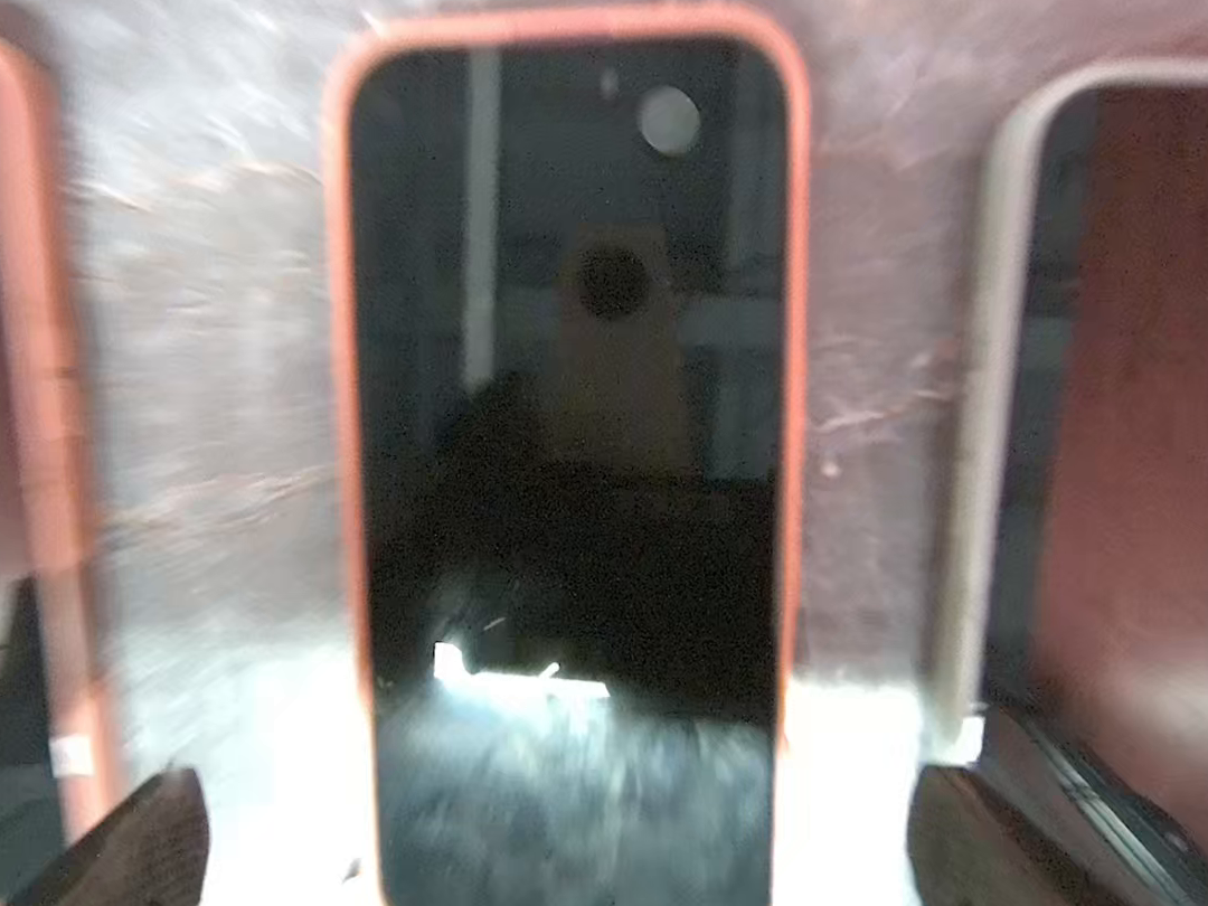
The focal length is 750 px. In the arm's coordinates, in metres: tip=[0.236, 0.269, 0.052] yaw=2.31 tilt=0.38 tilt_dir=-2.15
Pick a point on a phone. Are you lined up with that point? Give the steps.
Phone: at (564, 157)
Where the gripper would land: (573, 677)
Gap right in the picture ≈ -0.002 m
Gap up in the picture ≈ 0.083 m
Picture right, in the arm's axes = (cos(yaw), sin(yaw)) = (cos(2.31), sin(2.31)) = (-0.674, 0.739)
Picture up, in the arm's axes = (-sin(yaw), cos(yaw)) = (-0.739, -0.674)
Move = gap right × picture right + gap up × picture up = -0.002 × (-0.674, 0.739) + 0.083 × (-0.739, -0.674) = (-0.060, -0.057) m
New position = tip + move = (0.236, 0.269) + (-0.060, -0.057) = (0.176, 0.212) m
Distance to move = √((-0.060)² + (-0.057)²) = 0.083 m
Lined up (within 0.02 m)? 0.083 ≥ 0.02, so no
